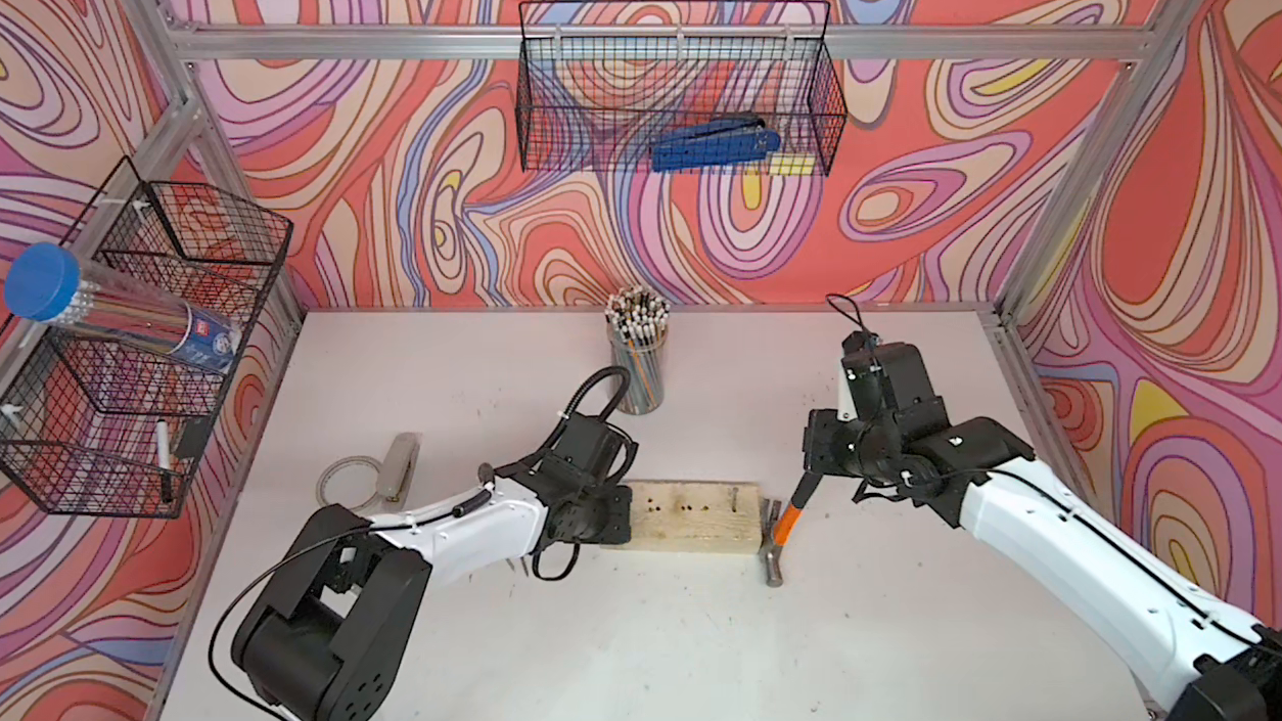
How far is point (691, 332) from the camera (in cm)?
127.1
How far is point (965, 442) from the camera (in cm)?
58.6
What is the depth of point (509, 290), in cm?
123.7
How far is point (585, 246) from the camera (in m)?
1.180
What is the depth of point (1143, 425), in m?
0.959
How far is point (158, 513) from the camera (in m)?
0.700
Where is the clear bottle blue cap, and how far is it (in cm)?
(46, 280), 63.0 cm
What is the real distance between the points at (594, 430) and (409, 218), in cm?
56.8
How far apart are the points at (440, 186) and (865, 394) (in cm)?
71.4
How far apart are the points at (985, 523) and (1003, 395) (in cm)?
65.4
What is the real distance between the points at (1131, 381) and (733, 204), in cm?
58.3
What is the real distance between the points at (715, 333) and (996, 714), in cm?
67.3
